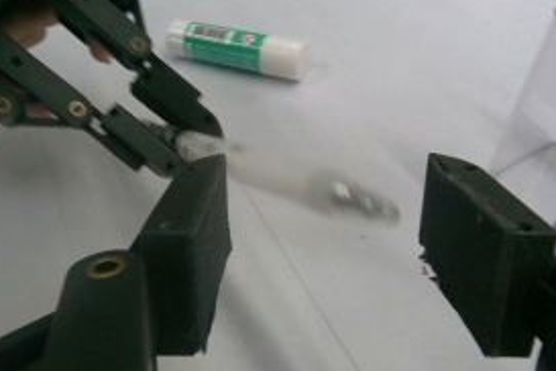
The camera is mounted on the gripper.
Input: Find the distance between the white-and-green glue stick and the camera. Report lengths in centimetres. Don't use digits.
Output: Twenty-eight centimetres
